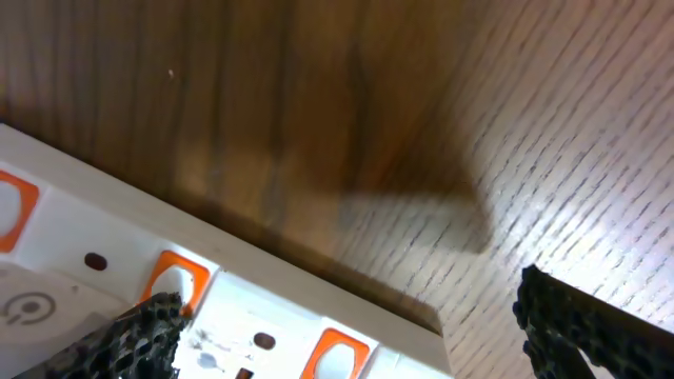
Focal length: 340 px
Operator: How far to go forward till I'm level with the orange-framed switch at (x=28, y=191)?
Robot: 1.7 cm
Operator: Does the hand have to go higher or lower in its camera image to point at the orange-framed switch at (x=28, y=191)?
A. up
B. down
Robot: A
Operator: lateral offset of the orange-framed switch at (x=28, y=191) from the gripper fingers?
A. 8.9 cm to the left
B. 8.9 cm to the right
Robot: A
